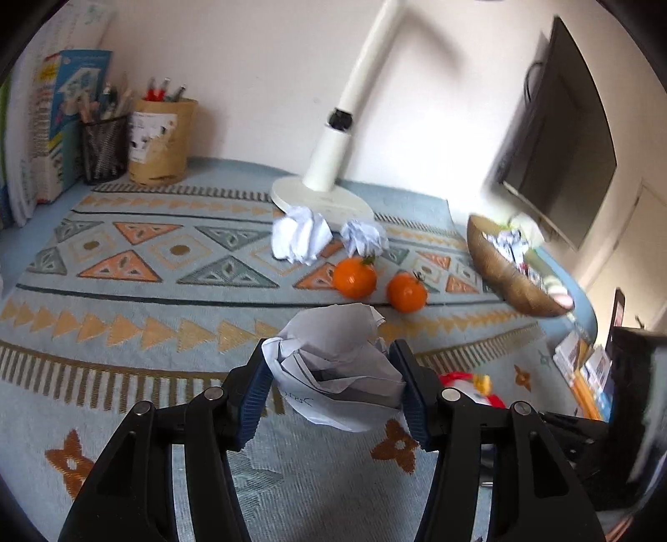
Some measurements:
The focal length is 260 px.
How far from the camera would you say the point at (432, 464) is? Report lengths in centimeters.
It's 12.7cm away.
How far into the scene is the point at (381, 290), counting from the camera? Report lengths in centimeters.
25.9cm or so.
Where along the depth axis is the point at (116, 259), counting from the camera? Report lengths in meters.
The camera is 0.164m from the point at (116, 259).
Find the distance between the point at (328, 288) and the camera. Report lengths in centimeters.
The depth is 23.3cm.
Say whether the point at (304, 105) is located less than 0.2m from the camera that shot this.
no
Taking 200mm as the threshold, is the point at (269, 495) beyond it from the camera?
no
